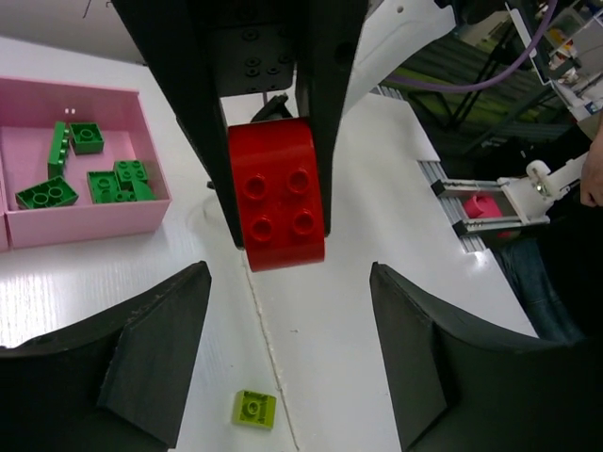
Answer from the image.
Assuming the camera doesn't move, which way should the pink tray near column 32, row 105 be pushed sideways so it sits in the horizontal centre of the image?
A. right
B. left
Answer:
A. right
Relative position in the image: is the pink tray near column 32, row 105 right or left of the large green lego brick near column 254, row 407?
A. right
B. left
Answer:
B. left
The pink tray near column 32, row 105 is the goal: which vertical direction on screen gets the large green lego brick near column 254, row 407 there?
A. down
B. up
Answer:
B. up
